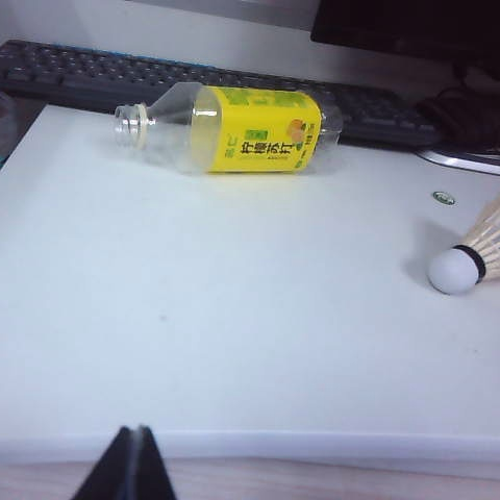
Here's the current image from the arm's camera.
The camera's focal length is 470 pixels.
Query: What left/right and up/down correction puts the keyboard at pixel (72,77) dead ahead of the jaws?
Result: Roughly 9.8 cm left and 0.7 cm up.
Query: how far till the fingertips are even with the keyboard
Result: 39.6 cm more.
